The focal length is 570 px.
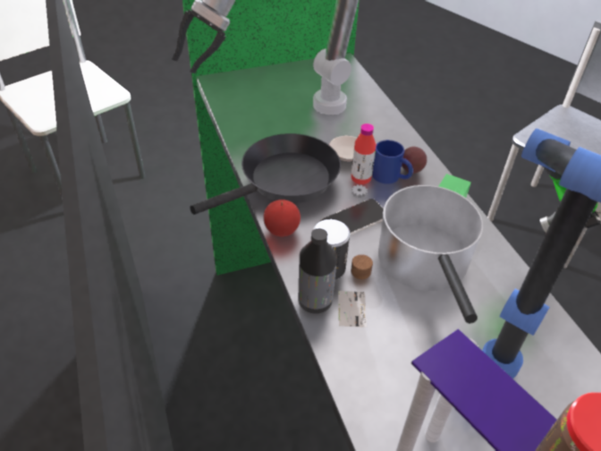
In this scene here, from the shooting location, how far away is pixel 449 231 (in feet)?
4.176

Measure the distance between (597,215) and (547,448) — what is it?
0.622 m

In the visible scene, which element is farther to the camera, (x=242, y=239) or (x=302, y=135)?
(x=242, y=239)

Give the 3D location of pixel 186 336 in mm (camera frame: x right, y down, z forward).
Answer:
(-431, 418, 2168)

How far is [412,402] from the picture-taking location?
0.780 m

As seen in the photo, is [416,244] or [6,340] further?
[6,340]

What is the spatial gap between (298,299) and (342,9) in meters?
0.757

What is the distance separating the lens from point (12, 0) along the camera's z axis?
7.674ft

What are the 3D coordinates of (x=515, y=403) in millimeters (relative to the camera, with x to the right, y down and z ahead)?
(265, 218, 701)

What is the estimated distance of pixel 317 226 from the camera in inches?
44.57

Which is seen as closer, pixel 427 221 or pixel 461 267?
pixel 461 267

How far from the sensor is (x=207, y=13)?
4.020 ft

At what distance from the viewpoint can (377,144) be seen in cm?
138.1

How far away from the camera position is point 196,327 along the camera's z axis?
7.210 ft

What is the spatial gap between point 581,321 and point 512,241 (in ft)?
1.533

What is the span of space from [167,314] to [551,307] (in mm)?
1508

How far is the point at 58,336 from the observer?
215.5 cm
